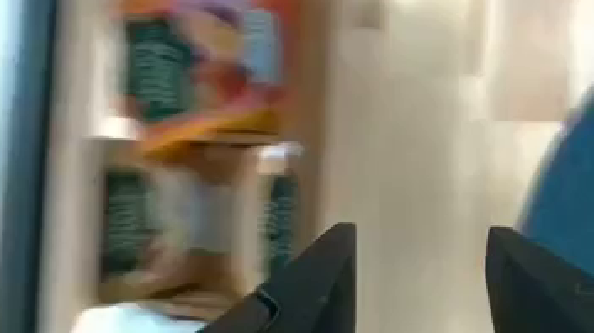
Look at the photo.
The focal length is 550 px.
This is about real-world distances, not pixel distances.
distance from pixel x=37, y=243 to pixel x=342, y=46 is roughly 20 cm
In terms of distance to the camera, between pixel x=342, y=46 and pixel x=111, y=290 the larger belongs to pixel x=342, y=46.
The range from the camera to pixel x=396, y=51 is 27 cm.
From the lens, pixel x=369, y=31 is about 27 cm away.
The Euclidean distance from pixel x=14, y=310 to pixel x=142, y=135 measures 15 cm.
